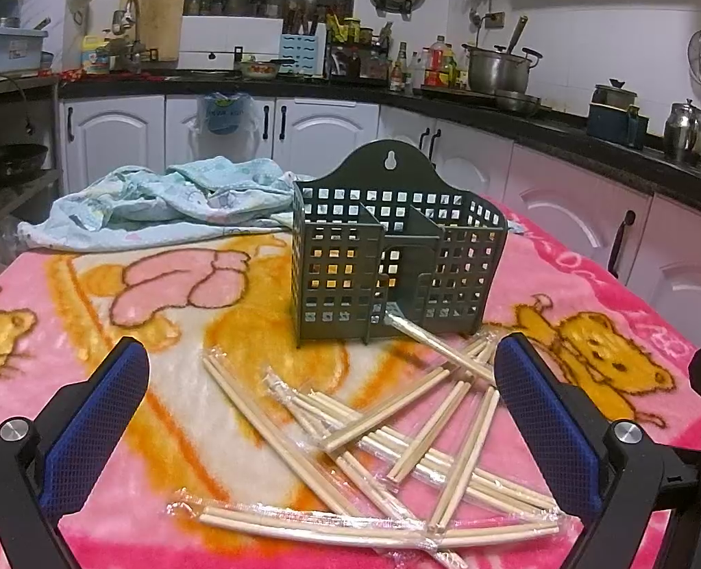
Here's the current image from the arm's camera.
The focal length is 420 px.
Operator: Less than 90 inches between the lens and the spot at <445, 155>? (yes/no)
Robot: Yes.
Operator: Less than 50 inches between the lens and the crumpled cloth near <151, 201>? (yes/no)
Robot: Yes.
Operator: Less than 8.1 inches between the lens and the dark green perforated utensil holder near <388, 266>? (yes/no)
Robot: No.
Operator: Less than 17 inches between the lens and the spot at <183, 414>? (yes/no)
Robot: Yes.
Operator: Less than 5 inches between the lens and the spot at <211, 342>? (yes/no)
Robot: No.
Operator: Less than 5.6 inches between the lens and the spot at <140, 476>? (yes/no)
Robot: No.
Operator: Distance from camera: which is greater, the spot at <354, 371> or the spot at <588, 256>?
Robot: The spot at <588, 256>.
